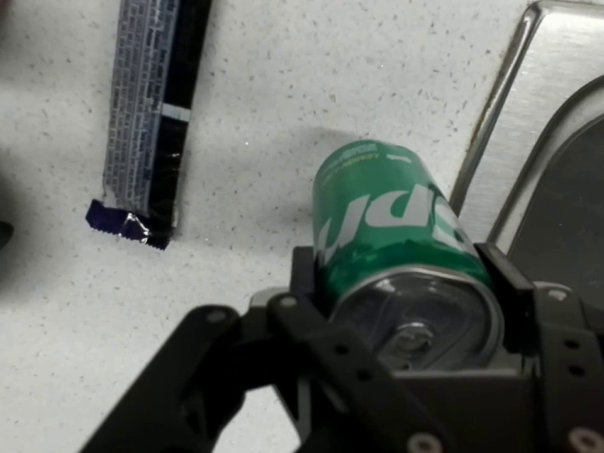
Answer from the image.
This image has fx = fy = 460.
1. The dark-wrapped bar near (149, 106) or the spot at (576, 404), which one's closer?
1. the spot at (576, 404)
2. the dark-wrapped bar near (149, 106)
1.
